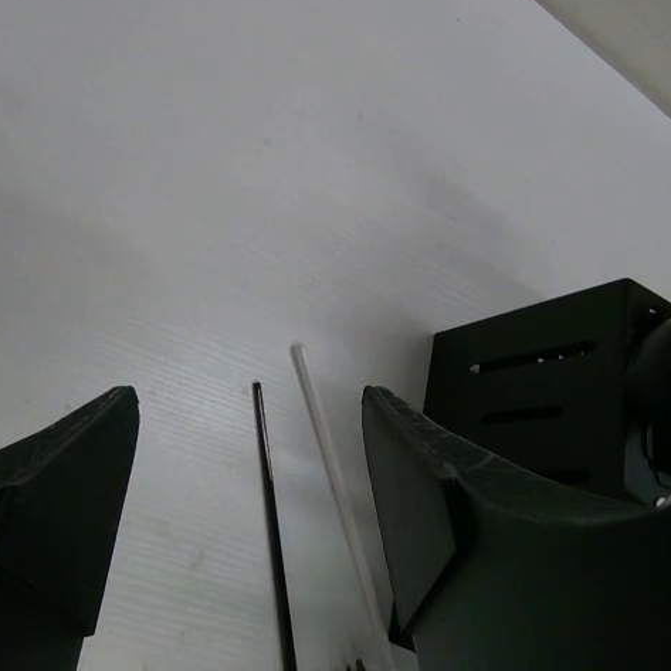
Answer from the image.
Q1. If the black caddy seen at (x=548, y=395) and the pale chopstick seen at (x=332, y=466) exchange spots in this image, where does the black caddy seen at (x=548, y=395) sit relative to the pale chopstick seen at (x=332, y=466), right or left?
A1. left

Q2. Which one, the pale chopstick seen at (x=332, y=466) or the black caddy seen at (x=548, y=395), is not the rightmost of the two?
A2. the pale chopstick

